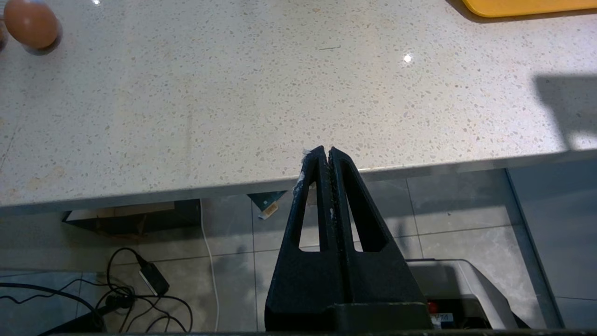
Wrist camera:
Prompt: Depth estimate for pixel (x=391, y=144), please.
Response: 0.304 metres

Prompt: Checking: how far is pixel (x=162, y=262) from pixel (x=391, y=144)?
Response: 0.993 metres

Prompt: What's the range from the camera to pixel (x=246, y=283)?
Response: 1.023 metres

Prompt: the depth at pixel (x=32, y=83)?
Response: 0.325 metres

